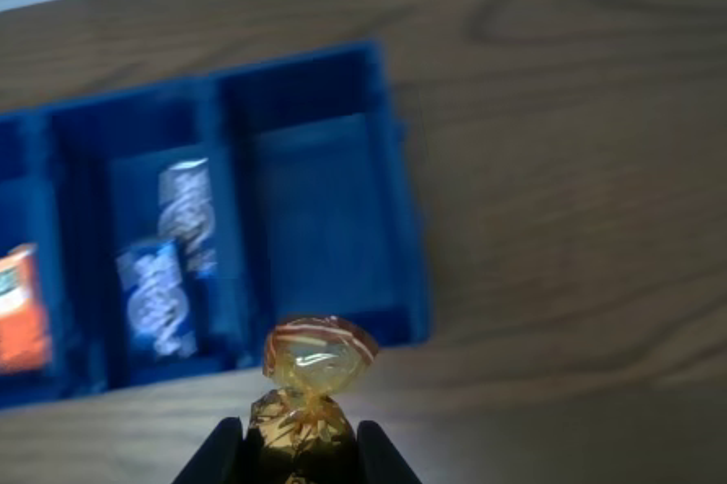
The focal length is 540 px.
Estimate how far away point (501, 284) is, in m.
0.35
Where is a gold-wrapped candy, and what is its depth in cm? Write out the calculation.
Location: (300, 440)
Edge pixels: (249, 424), (354, 441)
Span in pixels = √((354 - 249)² + (441 - 424)²) = 106 px
Actual span ≈ 1.7 cm
Distance = focal length × actual span / span in pixels = 540 × 1.7 / 106 = 8.7 cm
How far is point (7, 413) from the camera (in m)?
0.36
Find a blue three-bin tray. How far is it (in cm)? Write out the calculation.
Location: (36, 176)
Edge pixels: (115, 93), (161, 379)
Span in pixels = √((161 - 115)² + (379 - 93)²) = 290 px
Actual span ≈ 17.0 cm
Distance = focal length × actual span / span in pixels = 540 × 17.0 / 290 = 31.7 cm
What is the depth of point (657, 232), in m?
0.35
